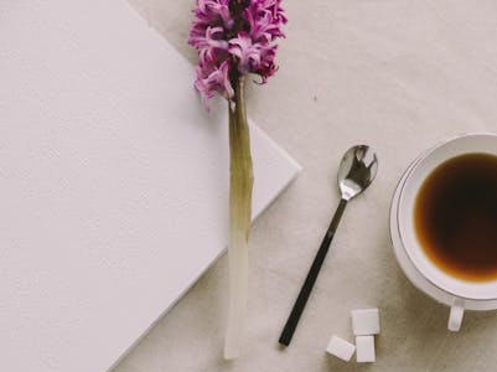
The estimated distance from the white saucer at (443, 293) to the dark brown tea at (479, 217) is six centimetres.
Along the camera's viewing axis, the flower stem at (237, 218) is sixty centimetres out.
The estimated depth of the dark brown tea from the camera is sixty-one centimetres.
